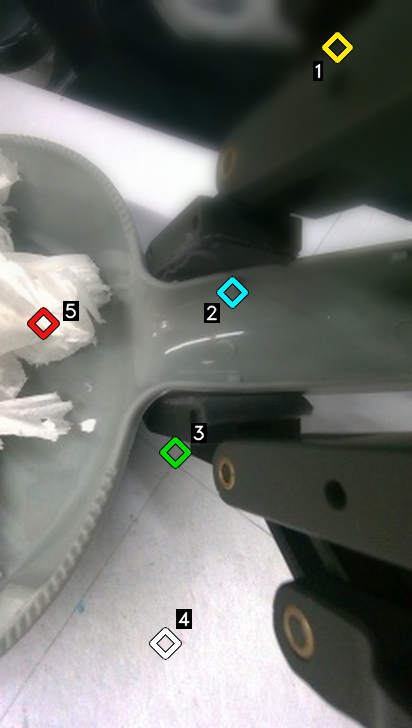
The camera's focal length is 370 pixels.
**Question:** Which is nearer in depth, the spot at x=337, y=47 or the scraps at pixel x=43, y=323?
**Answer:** the spot at x=337, y=47

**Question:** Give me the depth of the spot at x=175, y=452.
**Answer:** 115 mm

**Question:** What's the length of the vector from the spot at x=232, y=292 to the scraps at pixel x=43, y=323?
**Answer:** 55 mm

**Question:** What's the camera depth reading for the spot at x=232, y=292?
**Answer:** 90 mm

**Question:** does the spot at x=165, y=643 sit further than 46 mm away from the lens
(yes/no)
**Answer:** yes

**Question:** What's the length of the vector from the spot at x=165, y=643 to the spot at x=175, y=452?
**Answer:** 51 mm

